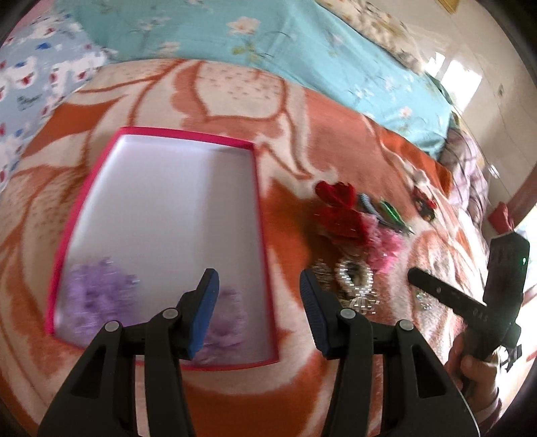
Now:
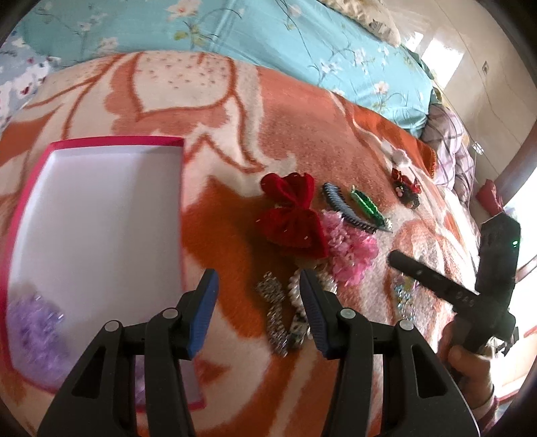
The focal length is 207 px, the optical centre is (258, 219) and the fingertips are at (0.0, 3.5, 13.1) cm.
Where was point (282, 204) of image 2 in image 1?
[332, 205]
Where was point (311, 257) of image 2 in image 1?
[354, 247]
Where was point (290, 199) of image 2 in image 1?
[339, 201]
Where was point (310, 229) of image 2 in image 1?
[355, 224]
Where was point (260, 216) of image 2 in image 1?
[316, 212]
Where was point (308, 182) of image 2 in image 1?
[351, 190]
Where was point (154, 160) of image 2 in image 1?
[226, 158]
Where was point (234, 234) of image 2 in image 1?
[294, 225]
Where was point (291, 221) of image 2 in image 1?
[341, 217]
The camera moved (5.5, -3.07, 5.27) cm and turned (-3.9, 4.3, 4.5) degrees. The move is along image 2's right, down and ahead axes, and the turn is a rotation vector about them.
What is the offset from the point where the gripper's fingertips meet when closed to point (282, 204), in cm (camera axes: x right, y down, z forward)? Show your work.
Same point in image 1: (332, 205)
Lens distortion: too large to triangulate
Depth by eye ≈ 23.6 cm
Right of the camera = (x − centre x) × depth / focal length = (282 − 258) × 23.6 / 207 = 2.7 cm
Down from the camera = (y − centre y) × depth / focal length = (204 − 219) × 23.6 / 207 = -1.7 cm
From the fingertips = (right, down, depth) − fingertips = (2.7, -1.7, 23.6) − (0.0, 3.5, 13.1) = (2.7, -5.2, 10.5) cm
Between the fingers? no
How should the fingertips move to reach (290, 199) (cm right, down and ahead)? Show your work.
Same point in image 1: (339, 201)
Lens distortion: too large to triangulate
Depth by eye ≈ 23.3 cm
Right of the camera = (x − centre x) × depth / focal length = (290 − 258) × 23.3 / 207 = 3.6 cm
Down from the camera = (y − centre y) × depth / focal length = (199 − 219) × 23.3 / 207 = -2.3 cm
From the fingertips = (right, down, depth) − fingertips = (3.6, -2.3, 23.3) − (0.0, 3.5, 13.1) = (3.6, -5.8, 10.2) cm
Between the fingers? no
